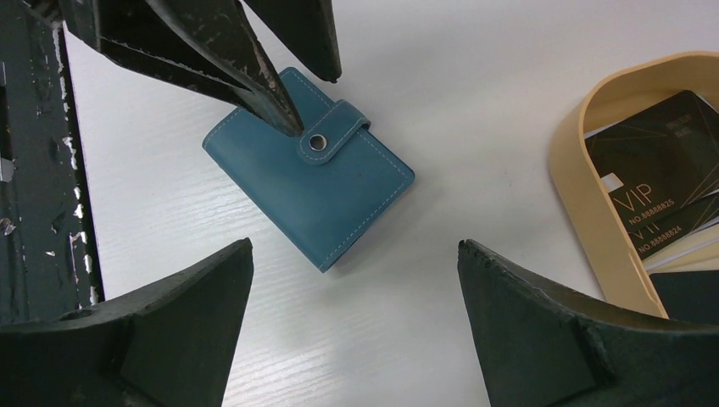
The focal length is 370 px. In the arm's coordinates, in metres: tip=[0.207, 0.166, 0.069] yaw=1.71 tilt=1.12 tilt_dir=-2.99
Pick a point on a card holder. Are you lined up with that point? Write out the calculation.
Card holder: at (339, 199)
Spot straight below the gripper: (358, 259)
Offset right in the image ~ -0.010 m
Offset up in the image ~ 0.031 m
Image right, in the arm's axes = (cos(yaw), sin(yaw)) = (cos(1.71), sin(1.71)) = (-0.139, 0.990)
Image up, in the arm's axes = (-sin(yaw), cos(yaw)) = (-0.990, -0.139)
Move = offset right * image right + offset up * image up = -0.010 * (-0.139, 0.990) + 0.031 * (-0.990, -0.139) = (-0.029, -0.014) m
New position = tip + move = (0.207, 0.166) + (-0.029, -0.014) = (0.178, 0.152) m
Distance to move = sqrt((-0.029)**2 + (-0.014)**2) = 0.032 m
Lined up (within 0.02 m)? 0.032 >= 0.02, so no
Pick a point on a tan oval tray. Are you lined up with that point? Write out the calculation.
Tan oval tray: at (576, 195)
Spot straight below the gripper: (358, 259)
Offset right in the image ~ 0.115 m
Offset up in the image ~ 0.030 m
Image right, in the arm's axes = (cos(yaw), sin(yaw)) = (cos(1.71), sin(1.71)) = (-0.139, 0.990)
Image up, in the arm's axes = (-sin(yaw), cos(yaw)) = (-0.990, -0.139)
Move = offset right * image right + offset up * image up = 0.115 * (-0.139, 0.990) + 0.030 * (-0.990, -0.139) = (-0.046, 0.110) m
New position = tip + move = (0.207, 0.166) + (-0.046, 0.110) = (0.161, 0.276) m
Distance to move = sqrt((-0.046)**2 + 0.110**2) = 0.119 m
Lined up (within 0.02 m)? 0.119 >= 0.02, so no
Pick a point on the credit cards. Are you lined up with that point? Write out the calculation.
Credit cards: at (653, 170)
Spot straight below the gripper: (358, 259)
Offset right in the image ~ 0.155 m
Offset up in the image ~ 0.043 m
Image right, in the arm's axes = (cos(yaw), sin(yaw)) = (cos(1.71), sin(1.71)) = (-0.139, 0.990)
Image up, in the arm's axes = (-sin(yaw), cos(yaw)) = (-0.990, -0.139)
Move = offset right * image right + offset up * image up = 0.155 * (-0.139, 0.990) + 0.043 * (-0.990, -0.139) = (-0.064, 0.147) m
New position = tip + move = (0.207, 0.166) + (-0.064, 0.147) = (0.143, 0.313) m
Distance to move = sqrt((-0.064)**2 + 0.147**2) = 0.160 m
Lined up (within 0.02 m)? 0.160 >= 0.02, so no
